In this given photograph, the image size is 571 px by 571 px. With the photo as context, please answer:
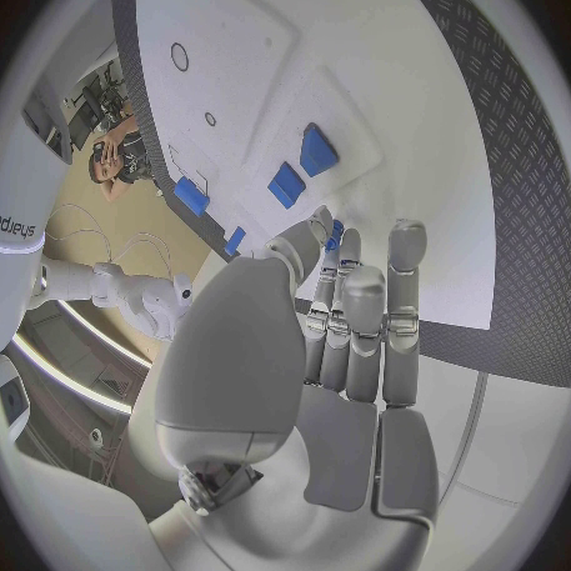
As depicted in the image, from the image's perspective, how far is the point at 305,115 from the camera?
0.08 metres

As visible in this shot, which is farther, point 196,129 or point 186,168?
point 186,168

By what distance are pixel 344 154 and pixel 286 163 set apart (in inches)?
1.79

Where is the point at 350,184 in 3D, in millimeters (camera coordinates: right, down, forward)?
(45, -56, 105)

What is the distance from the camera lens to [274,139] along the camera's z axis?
0.10 m

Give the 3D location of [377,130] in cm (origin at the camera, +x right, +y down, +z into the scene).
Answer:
(4.9, -6.7, 6.9)

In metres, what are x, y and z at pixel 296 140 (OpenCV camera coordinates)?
(0.007, -0.075, 0.095)

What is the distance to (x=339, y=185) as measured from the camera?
10.4cm

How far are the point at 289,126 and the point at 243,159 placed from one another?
2.53 inches

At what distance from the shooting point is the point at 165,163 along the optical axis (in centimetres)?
27.3

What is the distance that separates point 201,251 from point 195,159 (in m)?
2.19

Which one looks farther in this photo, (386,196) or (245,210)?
(245,210)

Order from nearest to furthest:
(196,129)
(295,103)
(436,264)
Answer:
(295,103), (436,264), (196,129)

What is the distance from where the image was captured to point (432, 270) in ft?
0.36

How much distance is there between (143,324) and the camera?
28.2 cm

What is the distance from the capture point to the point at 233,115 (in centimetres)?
10.3

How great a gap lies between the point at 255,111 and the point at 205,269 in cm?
152.6

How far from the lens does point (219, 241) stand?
0.48m

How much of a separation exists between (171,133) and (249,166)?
14.6cm

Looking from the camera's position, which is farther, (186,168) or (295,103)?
(186,168)

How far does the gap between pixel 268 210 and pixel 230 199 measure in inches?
3.00

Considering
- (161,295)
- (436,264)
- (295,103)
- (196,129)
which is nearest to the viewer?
(295,103)

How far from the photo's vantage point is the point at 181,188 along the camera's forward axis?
0.778 ft
